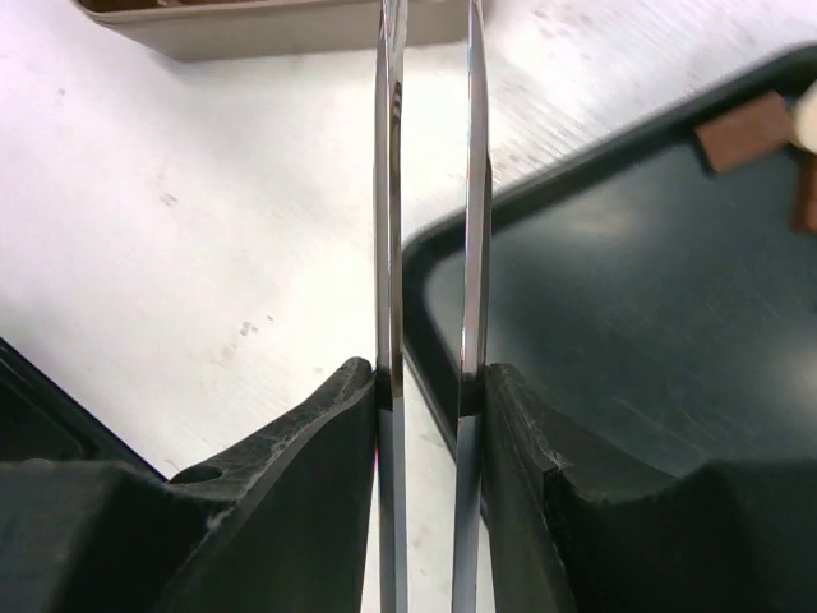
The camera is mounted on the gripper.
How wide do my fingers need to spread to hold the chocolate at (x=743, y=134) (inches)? I'd say 0.9 in.
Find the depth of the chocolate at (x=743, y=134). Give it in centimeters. It's about 23.9 cm away.
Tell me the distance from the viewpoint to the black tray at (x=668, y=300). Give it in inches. Estimated at 10.6 in.
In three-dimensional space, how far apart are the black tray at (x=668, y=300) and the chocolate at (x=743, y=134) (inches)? I'd say 3.2 in.
